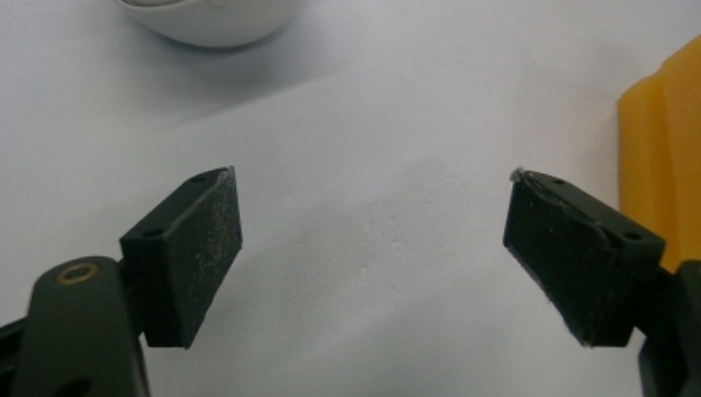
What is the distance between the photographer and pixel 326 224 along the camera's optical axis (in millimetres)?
138

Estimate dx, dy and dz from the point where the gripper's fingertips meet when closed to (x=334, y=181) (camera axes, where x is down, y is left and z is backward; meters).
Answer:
(-0.003, 0.011, -0.039)

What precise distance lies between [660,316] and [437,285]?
72 millimetres

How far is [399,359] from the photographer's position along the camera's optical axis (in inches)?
4.79

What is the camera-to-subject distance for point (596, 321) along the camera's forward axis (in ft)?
0.244

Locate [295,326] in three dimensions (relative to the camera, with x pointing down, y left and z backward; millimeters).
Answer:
(43, 19, -122)

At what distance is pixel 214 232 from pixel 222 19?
0.285 ft

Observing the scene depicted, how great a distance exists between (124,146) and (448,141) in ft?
0.444

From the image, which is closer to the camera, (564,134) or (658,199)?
(658,199)

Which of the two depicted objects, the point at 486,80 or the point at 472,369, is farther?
the point at 486,80

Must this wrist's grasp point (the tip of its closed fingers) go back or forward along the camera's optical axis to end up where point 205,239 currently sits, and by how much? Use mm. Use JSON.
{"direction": "back", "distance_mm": 23}

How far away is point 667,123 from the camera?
15.1 centimetres

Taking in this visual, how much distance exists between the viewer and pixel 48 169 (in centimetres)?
13.3

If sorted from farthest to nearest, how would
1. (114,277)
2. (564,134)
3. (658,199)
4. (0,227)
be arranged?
(564,134), (658,199), (0,227), (114,277)

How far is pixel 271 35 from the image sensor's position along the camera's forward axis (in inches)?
6.84

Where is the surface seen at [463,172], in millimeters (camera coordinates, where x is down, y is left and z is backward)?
(-11, -49, -156)

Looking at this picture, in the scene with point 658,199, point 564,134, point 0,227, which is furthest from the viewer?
point 564,134

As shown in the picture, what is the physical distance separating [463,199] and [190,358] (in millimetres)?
117

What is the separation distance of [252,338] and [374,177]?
76mm

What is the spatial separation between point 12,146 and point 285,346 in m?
0.127

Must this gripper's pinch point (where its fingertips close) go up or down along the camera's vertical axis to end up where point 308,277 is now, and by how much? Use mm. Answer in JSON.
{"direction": "down", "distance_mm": 33}

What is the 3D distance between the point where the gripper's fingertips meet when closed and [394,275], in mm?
44

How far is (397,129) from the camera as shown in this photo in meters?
0.161

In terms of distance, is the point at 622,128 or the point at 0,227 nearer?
the point at 0,227

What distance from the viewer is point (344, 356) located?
0.120m

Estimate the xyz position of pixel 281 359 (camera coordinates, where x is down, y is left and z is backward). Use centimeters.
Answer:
(5.3, 2.2, -11.7)

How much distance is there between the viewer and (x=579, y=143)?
0.568 ft
